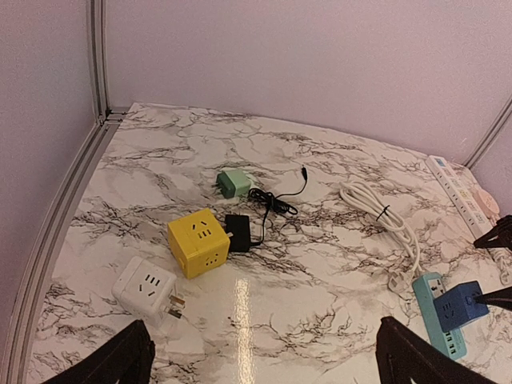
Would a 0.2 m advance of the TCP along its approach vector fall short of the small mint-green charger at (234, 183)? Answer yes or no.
Yes
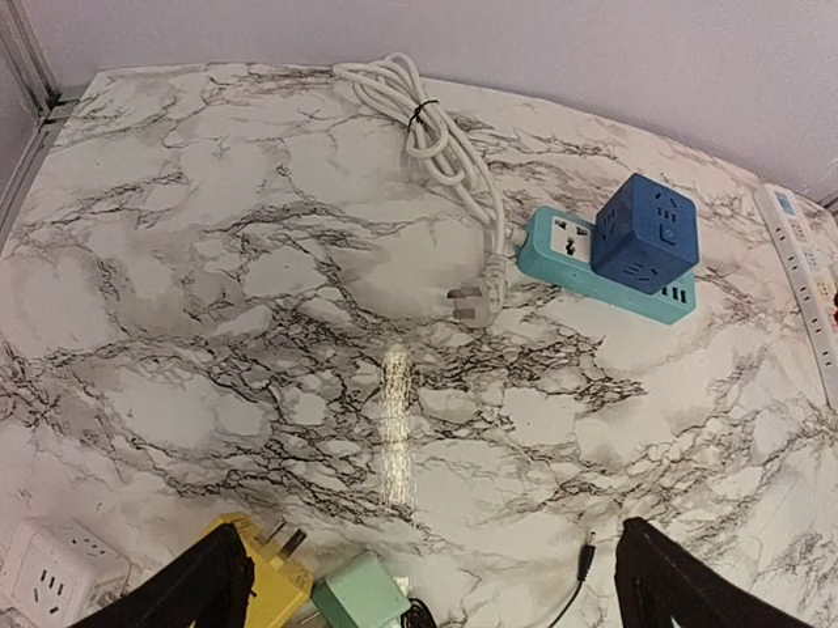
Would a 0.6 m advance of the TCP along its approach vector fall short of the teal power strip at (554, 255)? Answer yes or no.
No
